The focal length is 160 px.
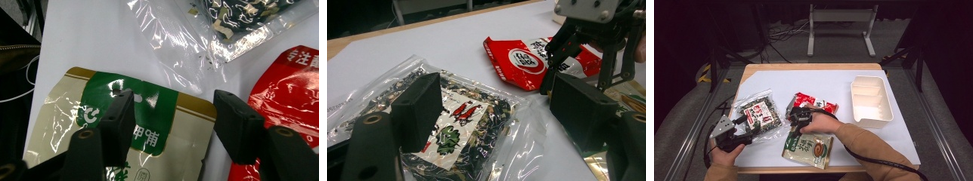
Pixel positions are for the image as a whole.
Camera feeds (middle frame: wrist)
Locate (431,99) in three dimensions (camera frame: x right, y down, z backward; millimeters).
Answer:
(-30, 5, -91)

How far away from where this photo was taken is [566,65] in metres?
0.302

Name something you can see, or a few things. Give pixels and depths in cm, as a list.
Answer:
- bag (473, 124): 20.1 cm

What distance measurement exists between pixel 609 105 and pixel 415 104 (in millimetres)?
85

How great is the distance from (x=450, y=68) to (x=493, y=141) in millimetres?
164

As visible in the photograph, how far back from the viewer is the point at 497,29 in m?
0.429

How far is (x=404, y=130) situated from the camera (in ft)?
0.244

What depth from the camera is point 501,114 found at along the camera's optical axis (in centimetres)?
21.7

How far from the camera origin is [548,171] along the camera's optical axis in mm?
179

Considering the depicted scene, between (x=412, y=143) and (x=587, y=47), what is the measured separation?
436mm

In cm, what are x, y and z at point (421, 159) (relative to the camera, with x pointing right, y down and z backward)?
(-6.6, 7.0, -16.5)

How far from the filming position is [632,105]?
24.7 centimetres

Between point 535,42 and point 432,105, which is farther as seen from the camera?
point 535,42

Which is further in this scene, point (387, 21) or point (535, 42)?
point (387, 21)

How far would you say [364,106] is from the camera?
21.5 centimetres

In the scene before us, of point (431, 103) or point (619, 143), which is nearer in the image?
point (619, 143)

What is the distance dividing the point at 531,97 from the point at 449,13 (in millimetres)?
2280

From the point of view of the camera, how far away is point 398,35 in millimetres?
384
